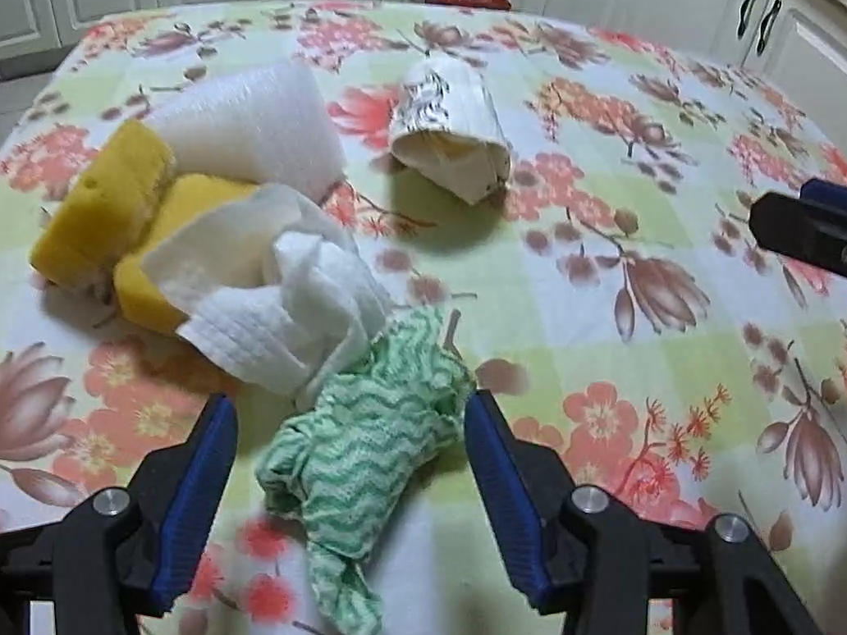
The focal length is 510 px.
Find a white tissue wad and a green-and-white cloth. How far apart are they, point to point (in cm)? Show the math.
White tissue wad: at (446, 133), depth ≈ 18.8 cm
Green-and-white cloth: at (337, 466), depth ≈ 12.3 cm
Difference across the image ≈ 11.2 cm
Depth difference = 18.8 − 12.3 = 6.5 cm
Total distance = √(difference across the image² + depth difference²) = √(11.2² + 6.5²) = 12.9 cm
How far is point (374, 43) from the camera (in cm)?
34.6
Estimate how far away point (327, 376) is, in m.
0.153
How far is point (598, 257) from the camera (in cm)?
22.0
